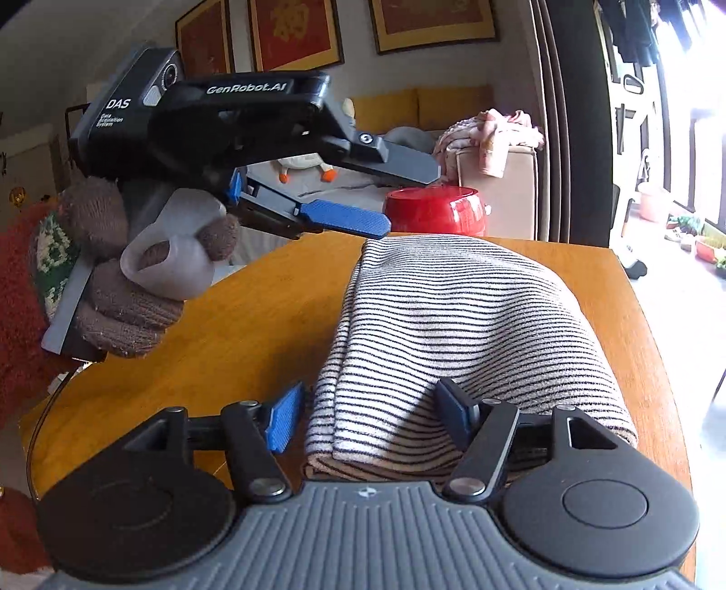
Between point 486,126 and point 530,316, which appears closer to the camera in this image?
point 530,316

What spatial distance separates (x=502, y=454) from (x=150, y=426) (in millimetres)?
86

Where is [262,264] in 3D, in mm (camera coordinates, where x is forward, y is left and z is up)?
(520, 168, 69)

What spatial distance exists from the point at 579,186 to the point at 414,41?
1.187m

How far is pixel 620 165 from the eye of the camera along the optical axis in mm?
1259

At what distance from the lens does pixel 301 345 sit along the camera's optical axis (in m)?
0.294

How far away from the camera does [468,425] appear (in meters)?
0.094

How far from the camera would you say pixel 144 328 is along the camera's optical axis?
0.143 metres

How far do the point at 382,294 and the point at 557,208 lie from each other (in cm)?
112.7

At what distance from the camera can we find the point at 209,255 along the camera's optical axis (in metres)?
0.159

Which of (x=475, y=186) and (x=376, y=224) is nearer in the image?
(x=376, y=224)

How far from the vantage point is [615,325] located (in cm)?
24.7

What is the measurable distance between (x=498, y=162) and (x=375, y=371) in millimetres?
898

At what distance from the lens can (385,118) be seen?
1.642m

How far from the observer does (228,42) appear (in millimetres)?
1819

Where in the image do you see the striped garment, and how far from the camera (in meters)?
(458, 327), 0.152 meters

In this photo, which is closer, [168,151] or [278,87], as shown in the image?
[278,87]

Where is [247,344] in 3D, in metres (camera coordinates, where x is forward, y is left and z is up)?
(0.306, 0.113, -0.035)

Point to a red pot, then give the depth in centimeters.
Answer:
(435, 210), 70.8 centimeters

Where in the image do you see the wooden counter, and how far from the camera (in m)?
(254, 327), 0.333 m
